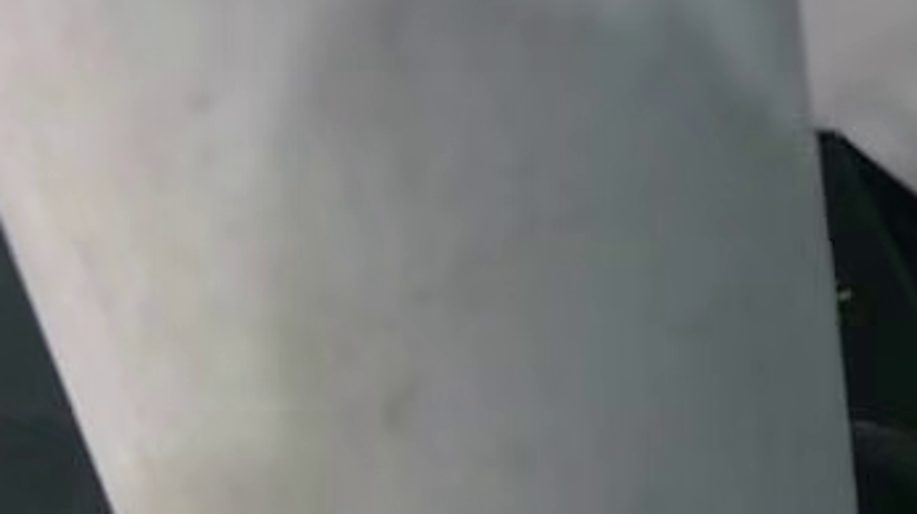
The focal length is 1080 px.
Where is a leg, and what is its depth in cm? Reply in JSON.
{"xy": [441, 396], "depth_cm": 5.1}
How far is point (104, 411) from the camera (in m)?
0.056
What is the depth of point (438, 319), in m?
0.051
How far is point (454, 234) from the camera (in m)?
0.051
